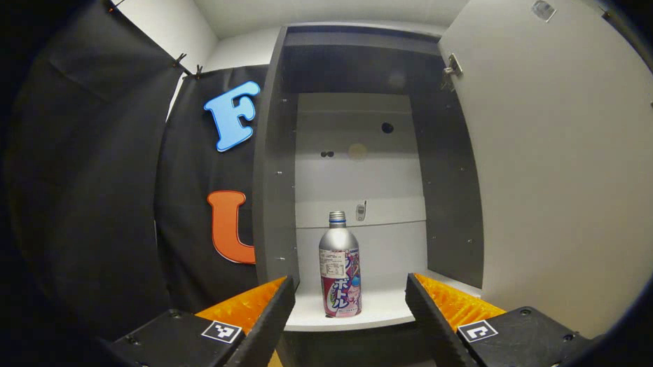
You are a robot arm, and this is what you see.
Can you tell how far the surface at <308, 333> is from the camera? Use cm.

Around 26.2 cm.

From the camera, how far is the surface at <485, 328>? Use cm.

Approximately 5.6 cm.

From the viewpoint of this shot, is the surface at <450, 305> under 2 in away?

no

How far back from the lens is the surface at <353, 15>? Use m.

Approximately 1.510 m.

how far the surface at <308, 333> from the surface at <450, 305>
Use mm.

Around 263 mm, point to point.

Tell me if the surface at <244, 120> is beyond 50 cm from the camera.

yes

